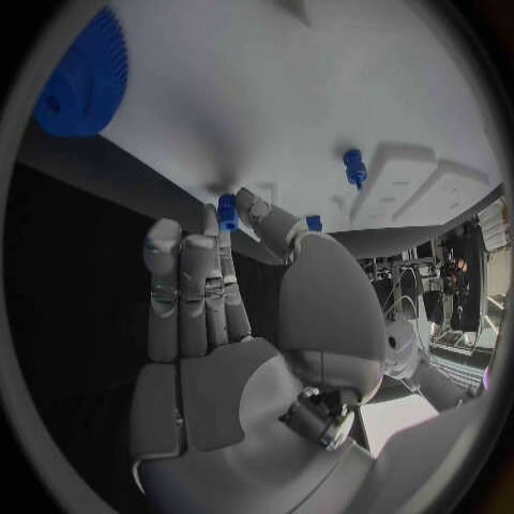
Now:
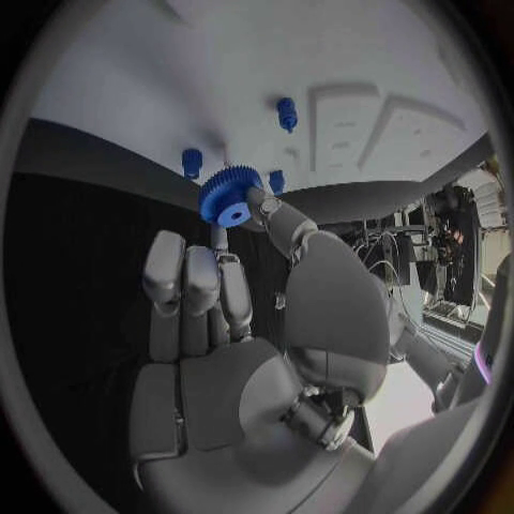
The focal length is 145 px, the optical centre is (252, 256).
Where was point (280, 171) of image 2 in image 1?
[318, 216]
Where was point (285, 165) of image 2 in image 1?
[326, 212]
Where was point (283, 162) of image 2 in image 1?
[326, 209]
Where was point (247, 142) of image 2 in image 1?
[298, 188]
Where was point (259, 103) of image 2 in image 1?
[328, 152]
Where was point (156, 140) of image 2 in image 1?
[194, 168]
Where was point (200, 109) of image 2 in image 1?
[260, 142]
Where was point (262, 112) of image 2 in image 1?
[327, 160]
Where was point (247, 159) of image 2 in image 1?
[292, 203]
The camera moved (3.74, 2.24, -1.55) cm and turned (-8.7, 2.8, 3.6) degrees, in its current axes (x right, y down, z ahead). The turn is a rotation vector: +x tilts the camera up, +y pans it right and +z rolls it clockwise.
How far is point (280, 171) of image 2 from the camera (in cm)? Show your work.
Same point in image 1: (318, 216)
Lens distortion: too large to triangulate
Estimated depth ~ 18.3 cm
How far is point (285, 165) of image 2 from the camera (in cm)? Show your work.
Same point in image 1: (326, 212)
Lens distortion: too large to triangulate
Estimated depth ~ 17.3 cm
